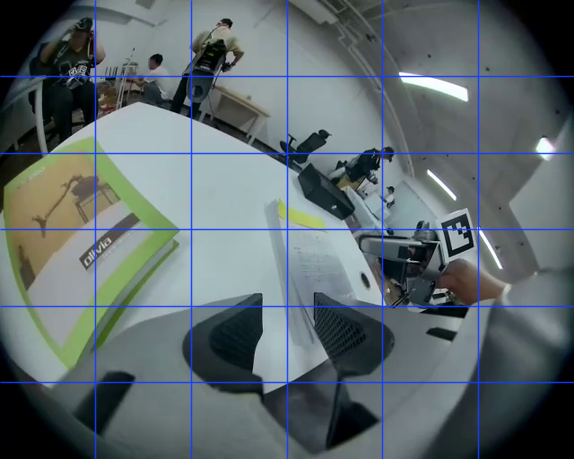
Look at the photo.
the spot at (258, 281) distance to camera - 176 mm
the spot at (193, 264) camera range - 134 mm
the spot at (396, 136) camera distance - 2788 mm
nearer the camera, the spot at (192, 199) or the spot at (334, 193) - The spot at (192, 199)
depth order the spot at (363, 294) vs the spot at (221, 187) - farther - The spot at (363, 294)
